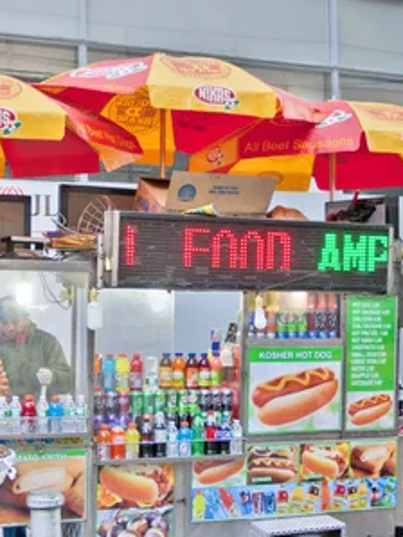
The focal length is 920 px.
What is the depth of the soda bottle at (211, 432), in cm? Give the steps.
Edges: (210, 409), (212, 454)
Real size ≈ 26.9 cm
Size in pixels = √((212 − 210)² + (454 − 409)²) = 45 px
Distance = focal length × real size / size in pixels = 920 × 26.9 / 45 = 550.0 cm
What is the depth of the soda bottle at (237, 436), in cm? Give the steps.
Edges: (236, 418), (236, 455)
Real size ≈ 21.8 cm
Size in pixels = 455 − 418 = 37 px
Distance = focal length × real size / size in pixels = 920 × 21.8 / 37 = 542.1 cm
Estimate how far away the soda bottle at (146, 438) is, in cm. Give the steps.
Edges: (146, 415), (147, 457)
Real size ≈ 25.3 cm
Size in pixels = √((147 − 146)² + (457 − 415)²) = 42 px
Distance = focal length × real size / size in pixels = 920 × 25.3 / 42 = 554.2 cm
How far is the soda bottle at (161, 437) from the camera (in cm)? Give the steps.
Edges: (160, 412), (161, 457)
Real size ≈ 26.5 cm
Size in pixels = √((161 − 160)² + (457 − 412)²) = 45 px
Distance = focal length × real size / size in pixels = 920 × 26.5 / 45 = 541.8 cm
